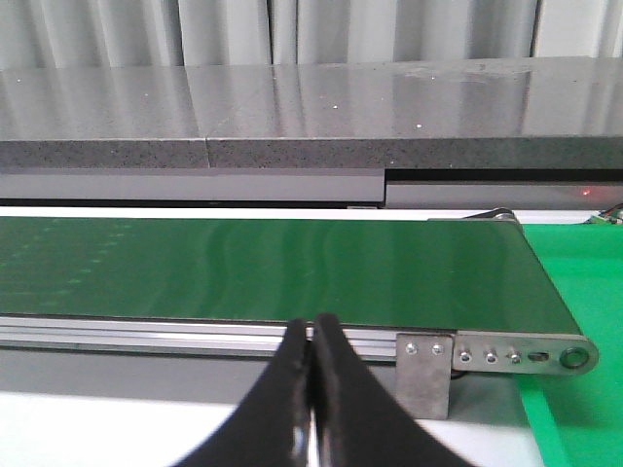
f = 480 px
[request] From the camera's point of view, how much farther is point (572, 55) than point (327, 344) (millimeters)? Digits only.
[reply] 896
[request] From the camera's point of view, how much farther is point (338, 228) than point (316, 271) (millimeters)? Digits only.
[reply] 59
[request] From the camera's point of view, how much farther is point (76, 195) than point (378, 259) (millimeters)? Digits only.
[reply] 277
